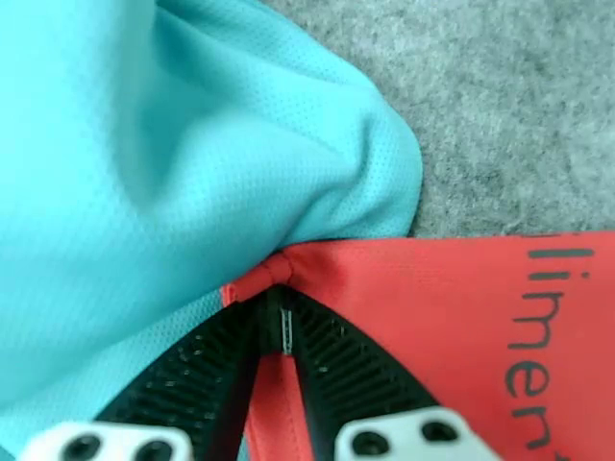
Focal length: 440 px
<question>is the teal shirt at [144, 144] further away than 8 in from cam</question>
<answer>no</answer>
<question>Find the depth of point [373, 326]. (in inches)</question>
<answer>4.8 in</answer>
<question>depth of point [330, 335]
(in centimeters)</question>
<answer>10.2 cm</answer>
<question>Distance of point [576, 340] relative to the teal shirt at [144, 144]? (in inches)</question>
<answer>5.0 in</answer>
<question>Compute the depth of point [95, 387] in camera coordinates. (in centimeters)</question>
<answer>11.7 cm</answer>
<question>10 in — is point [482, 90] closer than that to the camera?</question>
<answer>yes</answer>
